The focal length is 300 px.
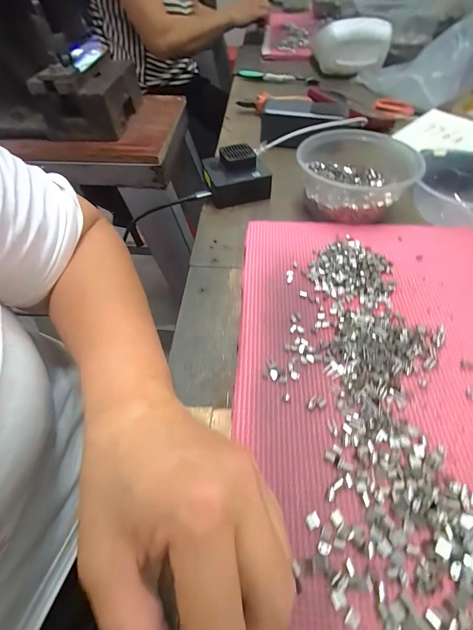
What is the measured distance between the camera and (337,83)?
68.6 cm

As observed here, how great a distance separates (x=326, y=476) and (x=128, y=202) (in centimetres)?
64.4

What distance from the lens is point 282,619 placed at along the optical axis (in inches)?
4.28

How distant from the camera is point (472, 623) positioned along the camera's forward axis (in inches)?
5.91

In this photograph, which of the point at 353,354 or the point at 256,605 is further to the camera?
the point at 353,354

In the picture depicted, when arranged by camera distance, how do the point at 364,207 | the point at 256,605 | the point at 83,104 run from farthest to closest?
the point at 83,104 → the point at 364,207 → the point at 256,605

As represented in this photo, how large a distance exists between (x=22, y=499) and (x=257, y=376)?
17.3 centimetres

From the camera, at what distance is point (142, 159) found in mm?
564

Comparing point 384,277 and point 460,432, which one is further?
point 384,277

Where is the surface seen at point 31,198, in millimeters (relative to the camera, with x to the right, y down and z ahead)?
(-144, -81, 209)

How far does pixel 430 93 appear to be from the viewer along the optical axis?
582 millimetres

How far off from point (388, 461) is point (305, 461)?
0.176 ft

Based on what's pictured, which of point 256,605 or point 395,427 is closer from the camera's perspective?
point 256,605

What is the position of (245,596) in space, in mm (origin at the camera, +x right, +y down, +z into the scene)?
(3, 102, 108)

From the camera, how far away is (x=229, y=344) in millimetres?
269

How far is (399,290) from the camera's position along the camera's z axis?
28.2 centimetres

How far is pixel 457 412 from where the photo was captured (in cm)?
21.7

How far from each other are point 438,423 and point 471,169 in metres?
0.34

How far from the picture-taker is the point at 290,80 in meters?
0.68

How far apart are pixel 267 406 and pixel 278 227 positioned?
0.701 feet

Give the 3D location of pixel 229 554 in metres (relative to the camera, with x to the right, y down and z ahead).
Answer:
(-0.002, 0.084, 0.105)

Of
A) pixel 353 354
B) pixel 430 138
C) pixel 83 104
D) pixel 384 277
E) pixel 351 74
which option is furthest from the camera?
pixel 351 74

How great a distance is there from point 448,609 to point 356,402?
111 millimetres
